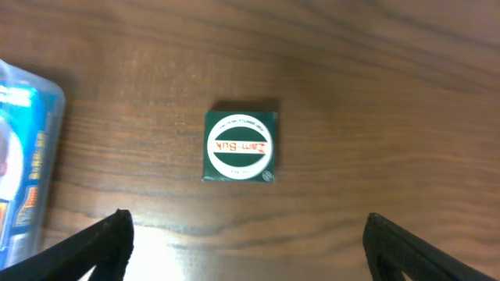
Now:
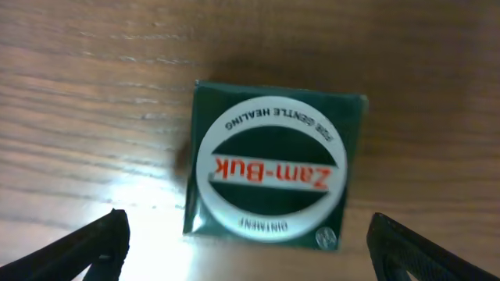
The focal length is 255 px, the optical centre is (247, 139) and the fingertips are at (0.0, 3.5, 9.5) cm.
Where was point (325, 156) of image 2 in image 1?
[261, 137]
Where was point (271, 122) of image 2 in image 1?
[237, 125]
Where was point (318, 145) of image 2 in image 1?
[258, 133]
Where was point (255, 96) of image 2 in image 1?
[230, 114]
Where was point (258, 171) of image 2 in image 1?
[234, 146]
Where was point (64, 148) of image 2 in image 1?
[138, 150]
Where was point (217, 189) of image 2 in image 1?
[216, 155]
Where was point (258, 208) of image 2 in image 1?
[235, 163]
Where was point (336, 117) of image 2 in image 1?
[264, 121]
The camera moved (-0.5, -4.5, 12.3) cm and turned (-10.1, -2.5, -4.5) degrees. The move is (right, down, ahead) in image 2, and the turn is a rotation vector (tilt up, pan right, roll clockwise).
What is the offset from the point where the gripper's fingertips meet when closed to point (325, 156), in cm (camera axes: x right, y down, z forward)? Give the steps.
Same point in image 1: (261, 137)
Lens distortion: small
With the camera's turn undone = (261, 137) rotated by (10.1, 2.5, 4.5) degrees = (274, 93)
Shift in y = 93 - 156 = -63 px
Pixels from centre = 93 - 139 = -46 px
Depth = (focal length * move down - pixels from centre * move ahead) / shift = (255 * (-4.5) - (-46) * 12.3) / (-63) = (-1147.5 - (-565.8)) / (-63) = -581.7 / (-63) = 9.2 cm
Right of the camera = (x - centre x) * depth / focal length = (325 - 247) * 9.2 / 255 = 2.8 cm
Down from the camera = (y - centre y) * depth / focal length = (156 - 139) * 9.2 / 255 = 0.6 cm
From the fingertips = (right, down, depth) - fingertips = (2.8, 0.6, 9.2) - (0.0, 3.5, 9.5) = (2.8, -2.9, -0.3) cm
Is that point where the fingertips would close? no
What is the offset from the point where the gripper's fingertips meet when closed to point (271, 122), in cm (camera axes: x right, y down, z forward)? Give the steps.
Same point in image 1: (237, 125)
Lens distortion: small
With the camera's turn undone = (237, 125) rotated by (10.1, 2.5, 4.5) degrees = (251, 79)
Shift in y = 79 - 122 = -43 px
Pixels from centre = 79 - 139 = -60 px
Depth = (focal length * move down - pixels from centre * move ahead) / shift = (255 * (-4.5) - (-60) * 12.3) / (-43) = (-1147.5 - (-738)) / (-43) = -409.5 / (-43) = 9.5 cm
Right of the camera = (x - centre x) * depth / focal length = (271 - 247) * 9.5 / 255 = 0.9 cm
Down from the camera = (y - centre y) * depth / focal length = (122 - 139) * 9.5 / 255 = -0.6 cm
From the fingertips = (right, down, depth) - fingertips = (0.9, -0.6, 9.5) - (0.0, 3.5, 9.5) = (0.9, -4.1, 0.0) cm
Is that point where the fingertips would close? no
